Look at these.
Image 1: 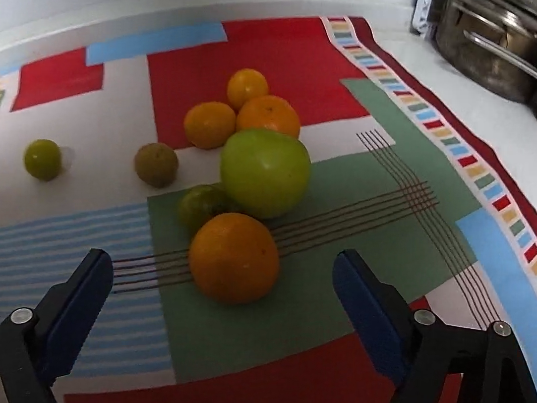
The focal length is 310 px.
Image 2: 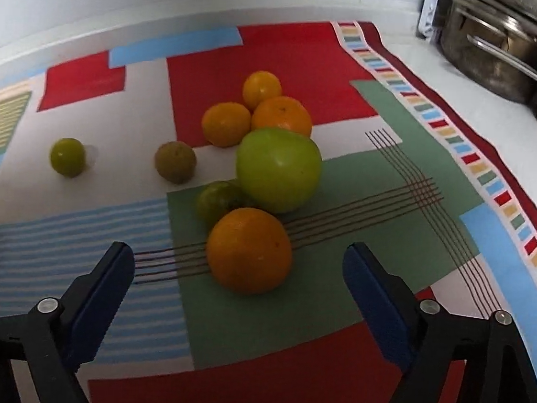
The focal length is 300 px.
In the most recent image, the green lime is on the left.
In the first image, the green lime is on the left.
